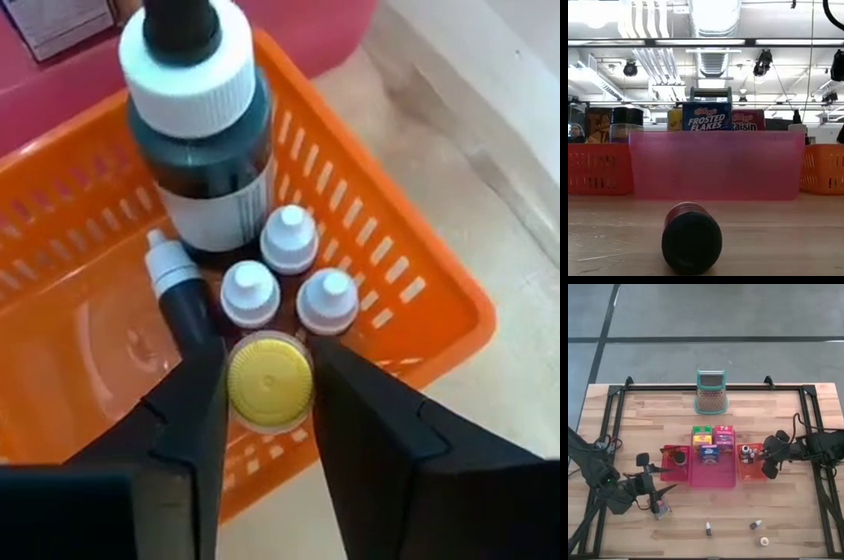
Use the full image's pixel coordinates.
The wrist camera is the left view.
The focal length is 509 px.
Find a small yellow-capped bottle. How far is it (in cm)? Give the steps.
Pixel: (270, 381)
Edges: (270, 332), (270, 433)
Apparent size = 433 - 332 = 101 px
Actual size: about 1.9 cm
Distance = focal length * actual size / apparent size = 509 * 1.9 / 101 = 9.6 cm
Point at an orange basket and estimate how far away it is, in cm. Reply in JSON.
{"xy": [389, 266], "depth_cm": 14.2}
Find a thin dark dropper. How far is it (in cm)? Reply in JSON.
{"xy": [179, 288], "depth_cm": 16.6}
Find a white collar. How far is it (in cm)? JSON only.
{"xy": [197, 97], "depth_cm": 9.8}
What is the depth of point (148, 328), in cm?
18.1
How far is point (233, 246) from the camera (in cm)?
15.6
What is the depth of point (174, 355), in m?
0.178
